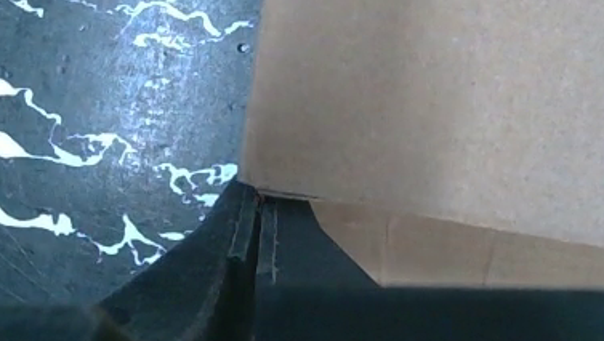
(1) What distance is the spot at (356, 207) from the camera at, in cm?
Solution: Maybe 11.8 cm.
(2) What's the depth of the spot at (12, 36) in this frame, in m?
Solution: Looks like 0.174 m.
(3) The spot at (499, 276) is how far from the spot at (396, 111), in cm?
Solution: About 6.0 cm apart.
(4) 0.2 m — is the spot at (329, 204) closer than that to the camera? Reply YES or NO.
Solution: YES
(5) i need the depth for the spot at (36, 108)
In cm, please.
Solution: Approximately 17.8 cm.
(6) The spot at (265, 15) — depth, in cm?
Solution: About 11.2 cm from the camera.
